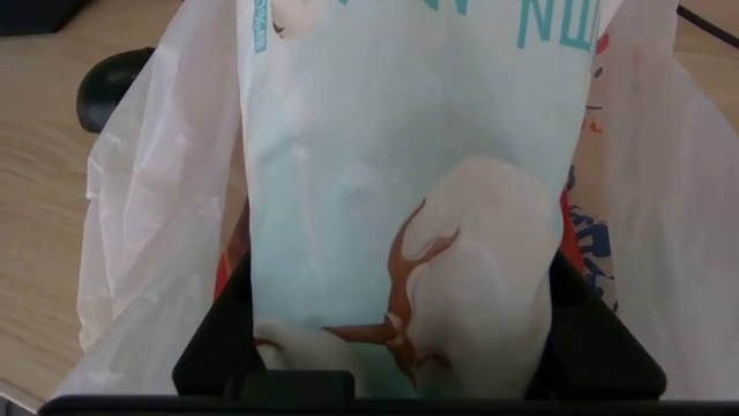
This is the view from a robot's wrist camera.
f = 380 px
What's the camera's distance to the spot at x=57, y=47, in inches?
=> About 12.1 inches from the camera.
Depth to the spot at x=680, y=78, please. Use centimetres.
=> Depth: 22.4 centimetres.
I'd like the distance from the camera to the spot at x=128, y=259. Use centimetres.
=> Close to 14.8 centimetres.
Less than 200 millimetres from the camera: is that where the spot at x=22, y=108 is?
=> no
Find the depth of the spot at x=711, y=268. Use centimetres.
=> 15.8 centimetres or so.
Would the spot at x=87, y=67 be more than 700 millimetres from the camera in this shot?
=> no
